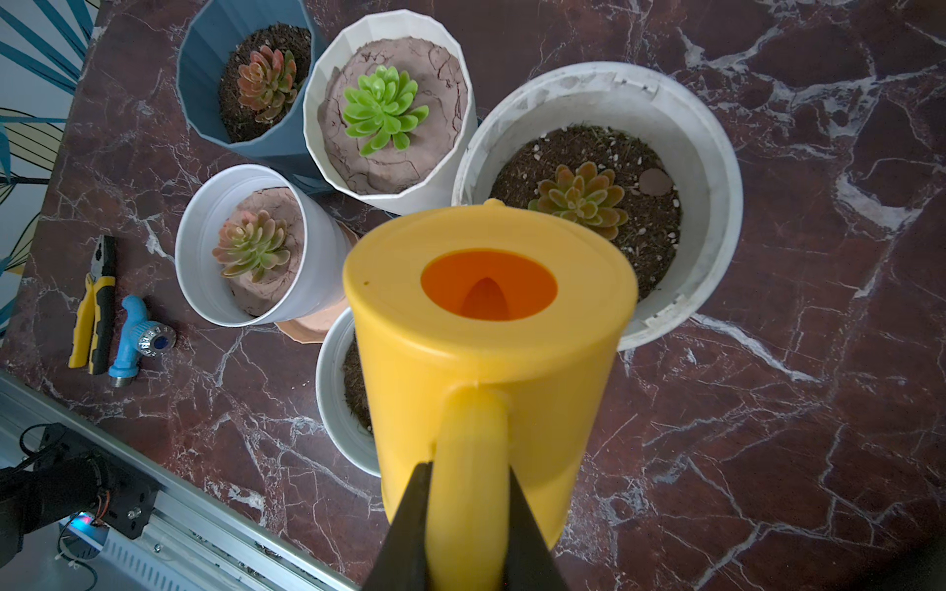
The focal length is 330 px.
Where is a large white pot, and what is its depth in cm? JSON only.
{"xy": [317, 292], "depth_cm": 30.2}
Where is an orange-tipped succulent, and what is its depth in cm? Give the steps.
Pixel: (267, 79)
Endpoints: (238, 85), (293, 82)
Apparent span = √((293 - 238)² + (85 - 82)²) = 55 px
Physical span ≈ 5.0 cm
Distance from the camera = focal length × physical span / apparent span = 330 × 5.0 / 55 = 30.0 cm
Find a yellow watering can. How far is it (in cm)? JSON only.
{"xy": [468, 378], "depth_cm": 7.6}
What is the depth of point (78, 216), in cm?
48.1
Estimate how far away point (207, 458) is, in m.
0.42
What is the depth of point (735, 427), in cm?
30.4
